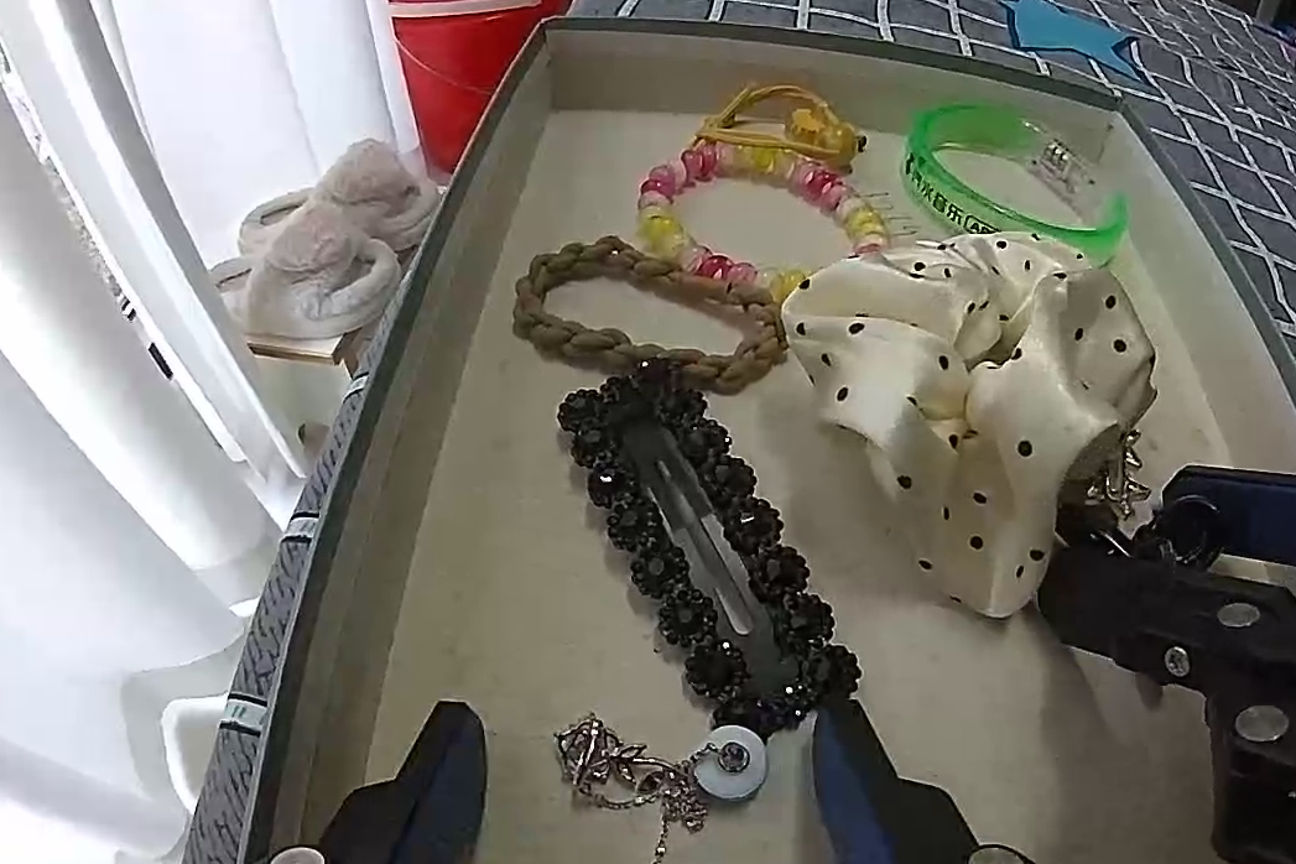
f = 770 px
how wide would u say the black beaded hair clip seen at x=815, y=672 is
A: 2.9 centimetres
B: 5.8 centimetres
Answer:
A
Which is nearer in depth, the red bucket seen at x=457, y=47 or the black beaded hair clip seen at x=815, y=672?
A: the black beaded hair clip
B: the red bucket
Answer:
A
